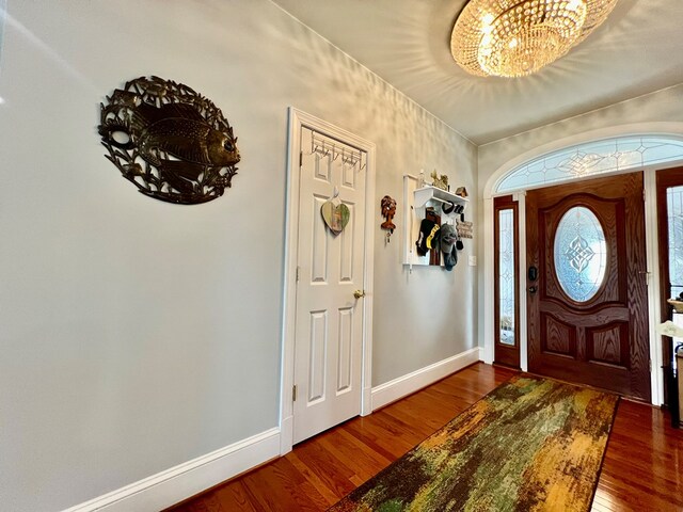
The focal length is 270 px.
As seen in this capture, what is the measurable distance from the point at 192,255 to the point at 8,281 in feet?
2.01

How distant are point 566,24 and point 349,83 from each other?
1.33 meters

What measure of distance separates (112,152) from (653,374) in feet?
13.9

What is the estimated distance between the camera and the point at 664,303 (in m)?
2.39

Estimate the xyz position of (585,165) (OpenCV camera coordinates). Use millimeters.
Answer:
(2574, -952, 2859)

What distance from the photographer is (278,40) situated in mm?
1698

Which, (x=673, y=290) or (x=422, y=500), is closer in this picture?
(x=422, y=500)

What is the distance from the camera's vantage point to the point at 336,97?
2018 mm

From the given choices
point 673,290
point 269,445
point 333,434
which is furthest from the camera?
point 673,290

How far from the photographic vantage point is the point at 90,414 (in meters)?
1.13

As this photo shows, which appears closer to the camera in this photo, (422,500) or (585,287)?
(422,500)

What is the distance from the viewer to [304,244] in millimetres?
1810

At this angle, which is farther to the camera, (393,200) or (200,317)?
(393,200)

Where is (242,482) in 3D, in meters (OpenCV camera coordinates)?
(-0.53, 1.22, 1.46)

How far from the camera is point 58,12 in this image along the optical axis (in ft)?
3.57

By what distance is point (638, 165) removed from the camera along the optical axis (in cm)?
254

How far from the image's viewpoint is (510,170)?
3324 millimetres

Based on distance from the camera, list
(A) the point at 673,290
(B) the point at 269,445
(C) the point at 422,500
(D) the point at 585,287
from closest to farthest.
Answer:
(C) the point at 422,500 < (B) the point at 269,445 < (A) the point at 673,290 < (D) the point at 585,287

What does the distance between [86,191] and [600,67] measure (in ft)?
11.5

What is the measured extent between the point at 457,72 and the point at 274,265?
7.16 ft

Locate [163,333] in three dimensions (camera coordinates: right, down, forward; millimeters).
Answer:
(-852, 371, 1299)

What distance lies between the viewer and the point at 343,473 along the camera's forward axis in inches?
60.7

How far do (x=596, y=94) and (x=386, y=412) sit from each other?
11.1ft
